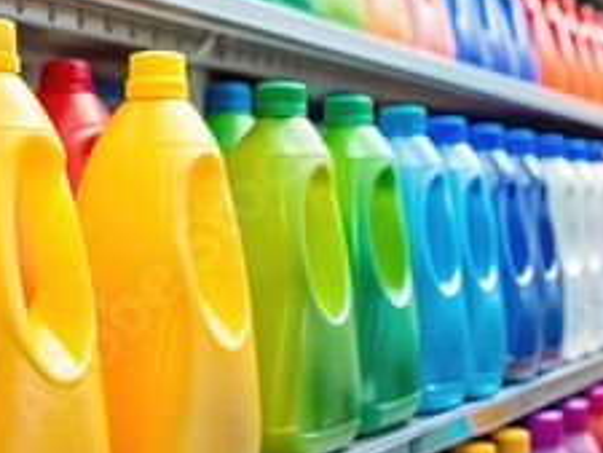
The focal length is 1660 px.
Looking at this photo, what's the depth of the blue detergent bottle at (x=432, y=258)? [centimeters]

approximately 148.2 centimeters

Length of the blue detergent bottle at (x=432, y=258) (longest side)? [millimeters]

approximately 266 millimeters

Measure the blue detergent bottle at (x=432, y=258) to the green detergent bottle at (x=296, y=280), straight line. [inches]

approximately 12.2 inches

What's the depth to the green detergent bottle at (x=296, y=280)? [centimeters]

approximately 120.6 centimeters

